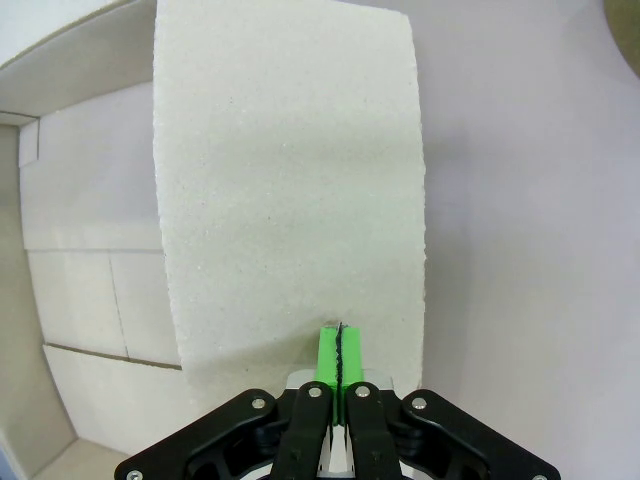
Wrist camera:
how far is it the spot at 439,268 to the spot at 523,245
(Unit: centimetres) Roughly is fine. Answer: It comes to 6 cm.
how far is it the spot at 416,364 to the spot at 328,28
(Unit: centimetres) Roughly is fine. Answer: It comes to 15 cm.
how far is it the spot at 631,255 to the spot at 530,165
(Unit: centimetres) Roughly is fine. Answer: It comes to 11 cm.
